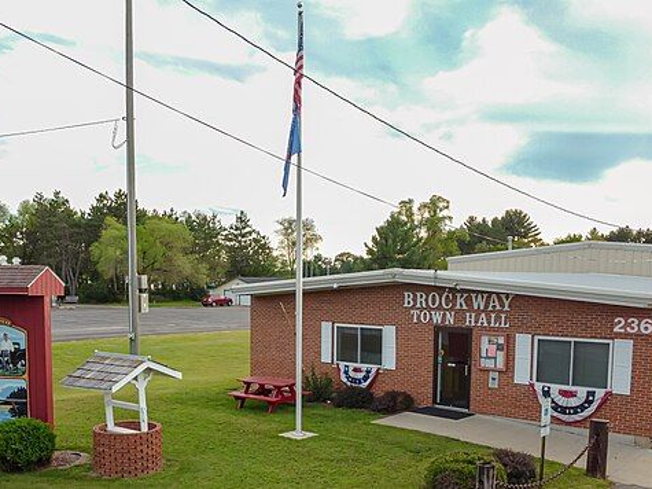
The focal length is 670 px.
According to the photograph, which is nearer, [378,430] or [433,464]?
[433,464]

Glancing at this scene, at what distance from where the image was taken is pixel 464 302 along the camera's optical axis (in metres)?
14.8

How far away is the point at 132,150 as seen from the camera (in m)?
14.2

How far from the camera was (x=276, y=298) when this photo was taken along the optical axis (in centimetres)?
1808

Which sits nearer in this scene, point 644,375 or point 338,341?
point 644,375

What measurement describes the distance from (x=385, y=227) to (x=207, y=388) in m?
40.3

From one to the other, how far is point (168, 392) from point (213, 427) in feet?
16.0

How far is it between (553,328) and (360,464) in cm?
527

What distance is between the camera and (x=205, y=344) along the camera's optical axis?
32036mm

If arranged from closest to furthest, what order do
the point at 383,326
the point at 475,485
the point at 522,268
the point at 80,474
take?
the point at 475,485
the point at 80,474
the point at 383,326
the point at 522,268

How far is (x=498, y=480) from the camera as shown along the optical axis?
8961 millimetres

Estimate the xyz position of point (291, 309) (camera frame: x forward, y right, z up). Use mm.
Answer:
(17615, -889, -1719)

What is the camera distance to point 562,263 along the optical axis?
2335cm

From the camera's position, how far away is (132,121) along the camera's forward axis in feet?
46.6

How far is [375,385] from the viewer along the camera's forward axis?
16.1m

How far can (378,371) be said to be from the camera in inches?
633

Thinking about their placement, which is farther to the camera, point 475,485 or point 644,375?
point 644,375

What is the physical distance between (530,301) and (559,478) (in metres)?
4.54

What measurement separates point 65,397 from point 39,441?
7408 millimetres

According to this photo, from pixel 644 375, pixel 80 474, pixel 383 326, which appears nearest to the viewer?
pixel 80 474

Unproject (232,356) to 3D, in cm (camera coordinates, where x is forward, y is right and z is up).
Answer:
(2803, -387, -467)

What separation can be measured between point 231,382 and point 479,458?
11.7 meters

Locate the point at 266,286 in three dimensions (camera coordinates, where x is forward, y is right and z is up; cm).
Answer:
(1757, -153, -110)
